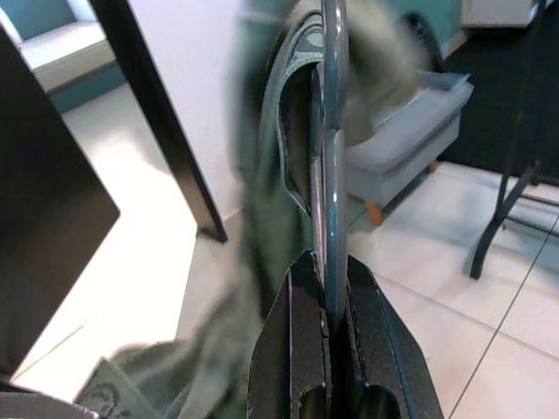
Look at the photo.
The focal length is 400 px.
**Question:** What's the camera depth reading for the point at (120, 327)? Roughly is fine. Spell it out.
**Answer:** One hundred sixteen centimetres

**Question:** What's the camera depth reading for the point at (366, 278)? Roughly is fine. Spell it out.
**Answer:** Nine centimetres

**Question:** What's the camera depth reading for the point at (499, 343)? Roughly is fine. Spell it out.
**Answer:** Eighty-seven centimetres

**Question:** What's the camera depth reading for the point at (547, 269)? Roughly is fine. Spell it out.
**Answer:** Ninety-six centimetres

